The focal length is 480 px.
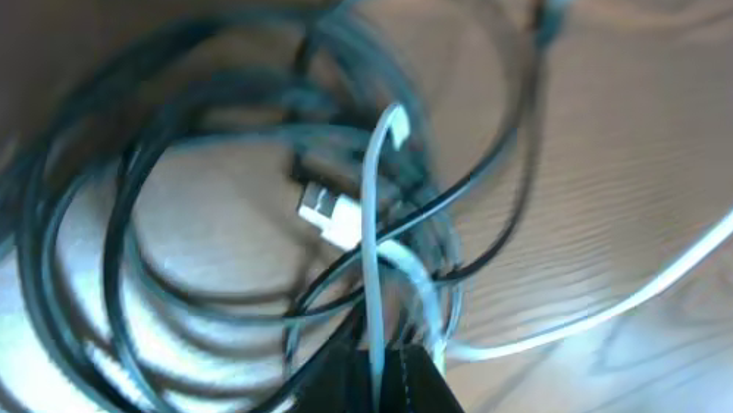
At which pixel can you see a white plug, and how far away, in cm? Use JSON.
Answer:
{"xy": [325, 207], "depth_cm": 19.0}

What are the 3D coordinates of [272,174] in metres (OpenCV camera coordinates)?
(-0.035, -0.012, 0.180)

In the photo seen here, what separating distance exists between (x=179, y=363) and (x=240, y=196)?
64 millimetres

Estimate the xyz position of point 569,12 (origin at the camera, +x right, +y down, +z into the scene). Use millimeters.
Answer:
(108, -103, 250)

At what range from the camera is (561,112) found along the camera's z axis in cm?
25.9

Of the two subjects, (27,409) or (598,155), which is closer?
(27,409)

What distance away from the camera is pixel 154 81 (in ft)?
0.51

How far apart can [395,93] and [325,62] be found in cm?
3.4

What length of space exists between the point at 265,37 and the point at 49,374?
13.1cm

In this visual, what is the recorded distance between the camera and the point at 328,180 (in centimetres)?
19.2

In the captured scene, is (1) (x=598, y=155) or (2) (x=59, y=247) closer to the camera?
(2) (x=59, y=247)

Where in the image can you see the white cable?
(414, 271)

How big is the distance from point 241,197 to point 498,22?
14.7cm

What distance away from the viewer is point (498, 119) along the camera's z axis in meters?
0.23

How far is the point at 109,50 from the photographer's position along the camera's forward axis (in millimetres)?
147

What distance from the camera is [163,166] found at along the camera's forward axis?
0.16 m

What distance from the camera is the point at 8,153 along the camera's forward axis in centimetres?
13.9

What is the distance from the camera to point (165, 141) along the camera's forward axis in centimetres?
15.9
